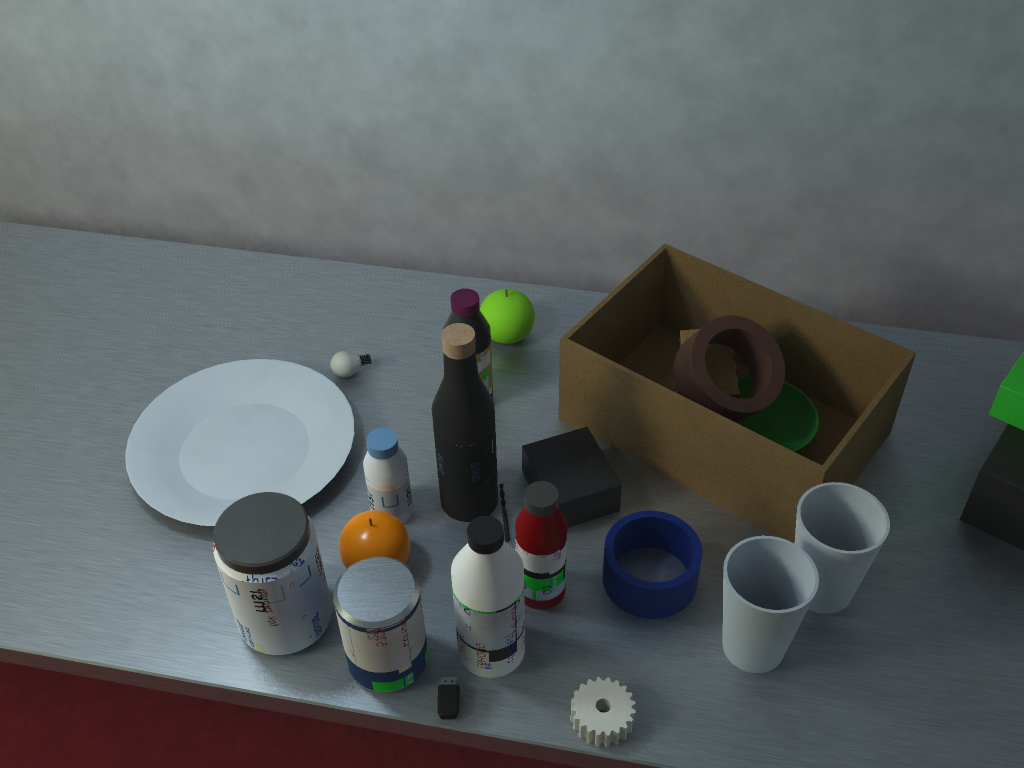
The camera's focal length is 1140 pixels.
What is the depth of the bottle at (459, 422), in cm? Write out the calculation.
Physical span ≈ 5.7 cm
Opposite edges: (433, 423), (494, 421)
Span in pixels = √((494 − 433)² + (423 − 421)²) = 61 px
Depth = focal length × physical span / span in pixels = 1140 × 5.7 / 61 = 106.5 cm
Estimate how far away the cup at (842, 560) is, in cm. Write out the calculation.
Physical span ≈ 12.0 cm
Opposite edges: (842, 483), (842, 609)
Span in pixels = 609 − 483 = 126 px
Depth = focal length × physical span / span in pixels = 1140 × 12.0 / 126 = 108.6 cm
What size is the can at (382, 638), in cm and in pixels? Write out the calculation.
Physical span ≈ 12.4 cm
Opposite edges: (372, 557), (389, 691)
Span in pixels = √((389 − 372)² + (691 − 557)²) = 135 px
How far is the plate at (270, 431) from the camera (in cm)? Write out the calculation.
Physical span ≈ 24.1 cm
Opposite edges: (126, 467), (351, 411)
Span in pixels = √((351 − 126)² + (467 − 411)²) = 232 px
Depth = focal length × physical span / span in pixels = 1140 × 24.1 / 232 = 118.4 cm
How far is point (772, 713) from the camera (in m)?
1.003
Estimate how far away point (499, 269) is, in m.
1.685
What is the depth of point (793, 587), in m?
1.012
